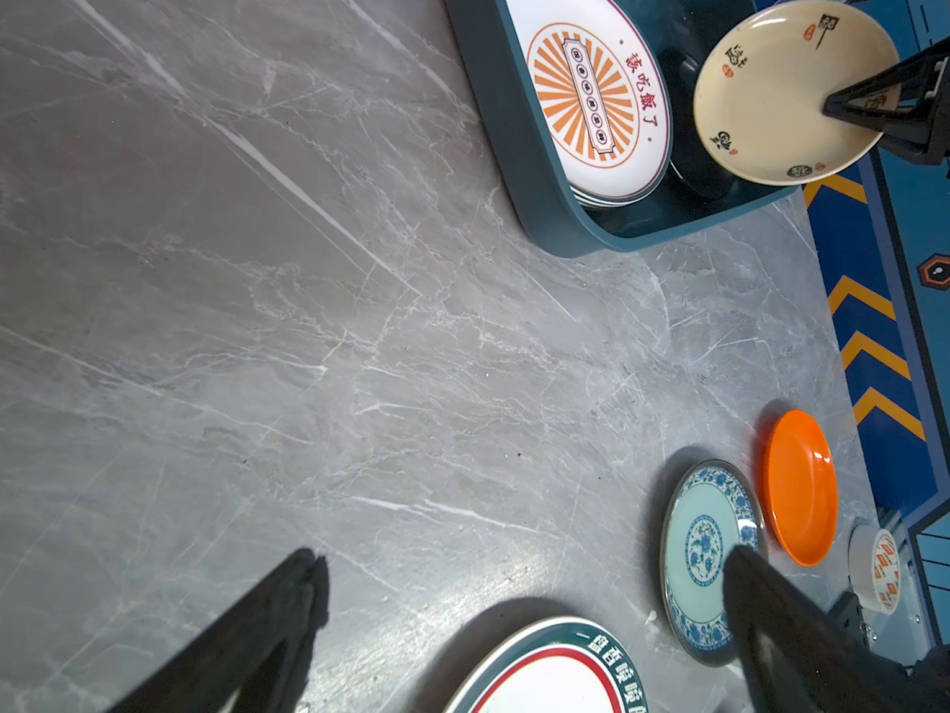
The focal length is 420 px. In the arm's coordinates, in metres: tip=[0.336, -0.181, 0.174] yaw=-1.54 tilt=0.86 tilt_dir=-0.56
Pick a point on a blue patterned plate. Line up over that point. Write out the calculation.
Blue patterned plate: pixel (714, 515)
Spot straight below the gripper: (356, 492)
Error right in the image ≈ 0.318 m
Error up in the image ≈ -0.042 m
Image right, in the arm's axes = (cos(yaw), sin(yaw)) = (cos(-1.54), sin(-1.54)) = (0.031, -1.000)
Image up, in the arm's axes = (-sin(yaw), cos(yaw)) = (1.000, 0.031)
Move = error right * image right + error up * image up = 0.318 * (0.031, -1.000) + (-0.042) * (1.000, 0.031) = (-0.032, -0.319) m
Goal = tip + move = (0.336, -0.181) + (-0.032, -0.319) = (0.304, -0.500) m
Length of the move = sqrt((-0.032)^2 + (-0.319)^2) = 0.321 m
Lined up before moving (within 0.02 m)? 0.321 >= 0.02, so no
